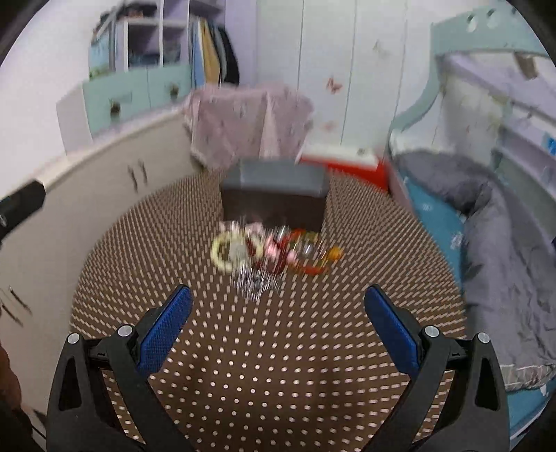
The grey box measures 13.6 centimetres across.
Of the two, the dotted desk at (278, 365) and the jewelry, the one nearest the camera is the dotted desk.
